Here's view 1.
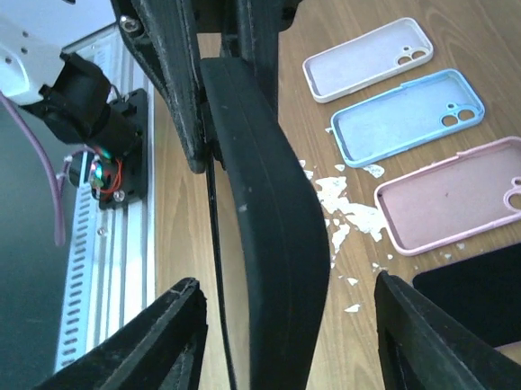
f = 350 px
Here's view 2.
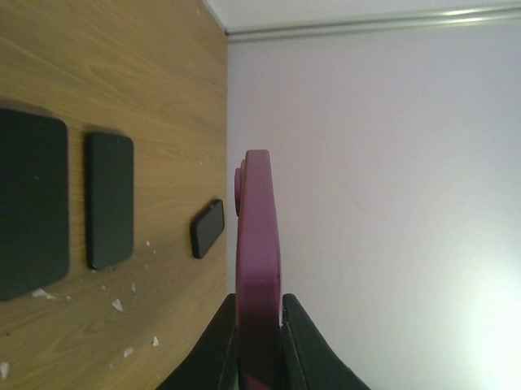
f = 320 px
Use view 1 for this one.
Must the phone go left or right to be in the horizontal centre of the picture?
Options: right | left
left
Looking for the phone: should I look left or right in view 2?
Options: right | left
left
